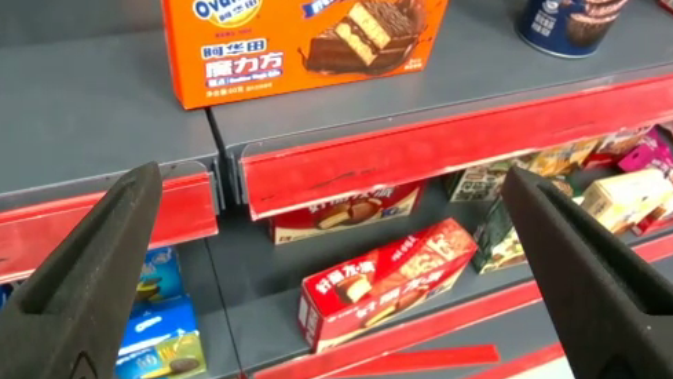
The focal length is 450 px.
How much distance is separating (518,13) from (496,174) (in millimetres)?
355

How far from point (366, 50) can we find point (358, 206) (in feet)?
1.205

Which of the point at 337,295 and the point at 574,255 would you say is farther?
the point at 337,295

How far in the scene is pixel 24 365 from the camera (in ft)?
0.200

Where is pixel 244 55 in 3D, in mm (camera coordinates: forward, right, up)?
(230, -48, 69)

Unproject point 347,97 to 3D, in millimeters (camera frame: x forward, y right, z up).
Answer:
(265, 6, 54)

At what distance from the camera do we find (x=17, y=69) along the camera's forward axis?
249 mm

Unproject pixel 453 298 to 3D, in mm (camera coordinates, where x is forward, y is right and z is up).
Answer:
(578, 146, -137)

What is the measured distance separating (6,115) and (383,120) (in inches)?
8.04

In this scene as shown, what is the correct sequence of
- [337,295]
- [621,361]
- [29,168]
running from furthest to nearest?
[337,295] > [29,168] > [621,361]

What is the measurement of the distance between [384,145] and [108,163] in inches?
5.74

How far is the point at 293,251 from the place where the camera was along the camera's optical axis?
0.612 meters

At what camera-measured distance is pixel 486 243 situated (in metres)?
0.602

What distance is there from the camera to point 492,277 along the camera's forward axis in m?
0.605

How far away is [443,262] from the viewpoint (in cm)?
51.9

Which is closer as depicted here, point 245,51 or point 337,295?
point 245,51

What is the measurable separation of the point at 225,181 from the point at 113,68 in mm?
103

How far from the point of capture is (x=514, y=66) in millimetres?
306

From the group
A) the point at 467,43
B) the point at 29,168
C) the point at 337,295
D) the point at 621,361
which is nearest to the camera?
the point at 621,361

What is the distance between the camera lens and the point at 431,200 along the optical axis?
2.285ft

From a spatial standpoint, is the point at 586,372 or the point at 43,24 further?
the point at 43,24

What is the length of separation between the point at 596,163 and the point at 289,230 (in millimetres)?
474

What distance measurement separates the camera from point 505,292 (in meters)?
0.607
